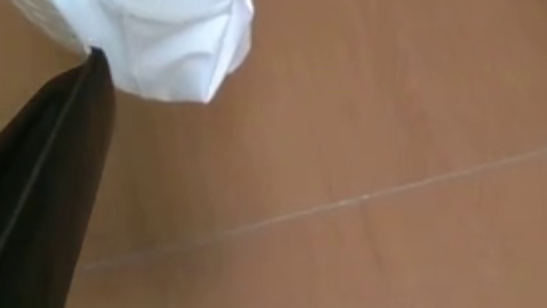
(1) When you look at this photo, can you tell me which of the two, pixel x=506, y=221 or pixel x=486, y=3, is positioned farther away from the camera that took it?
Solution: pixel x=486, y=3
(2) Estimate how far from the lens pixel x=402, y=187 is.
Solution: 75.6 centimeters
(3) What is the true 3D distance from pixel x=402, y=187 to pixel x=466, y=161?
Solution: 8.6 centimeters
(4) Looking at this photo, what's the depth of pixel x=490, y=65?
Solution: 82.2 centimeters
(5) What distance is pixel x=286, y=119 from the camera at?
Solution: 78.7 centimeters
